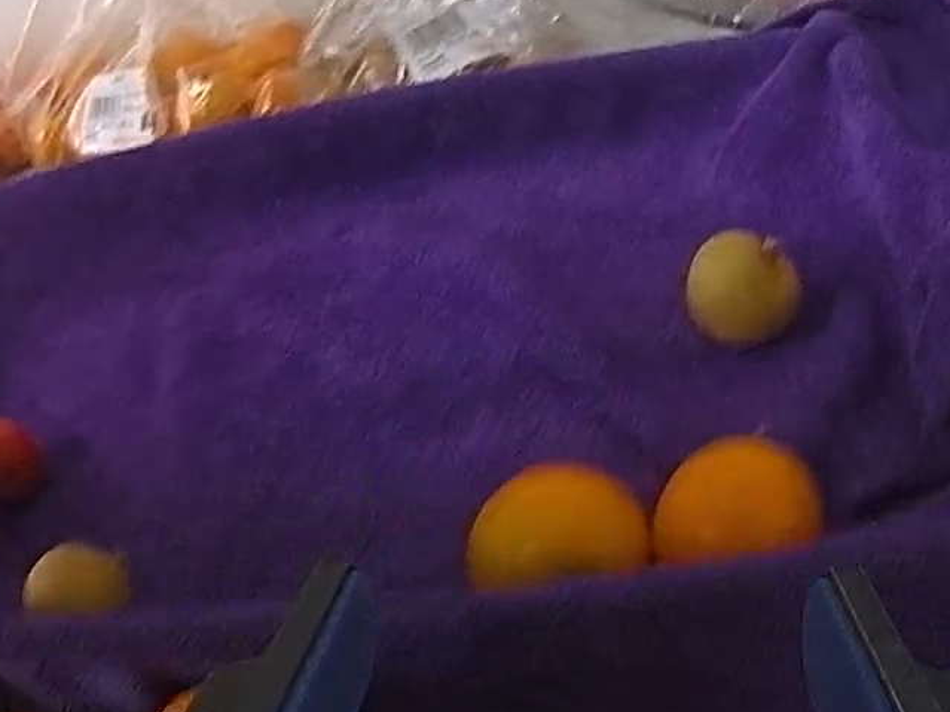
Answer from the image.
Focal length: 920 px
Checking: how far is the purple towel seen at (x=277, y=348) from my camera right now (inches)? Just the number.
9.9
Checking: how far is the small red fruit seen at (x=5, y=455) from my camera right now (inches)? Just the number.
8.2
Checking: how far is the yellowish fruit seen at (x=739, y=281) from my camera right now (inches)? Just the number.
8.5
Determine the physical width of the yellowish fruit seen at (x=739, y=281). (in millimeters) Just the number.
28
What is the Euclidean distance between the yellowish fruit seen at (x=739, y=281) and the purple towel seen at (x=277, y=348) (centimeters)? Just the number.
13.1
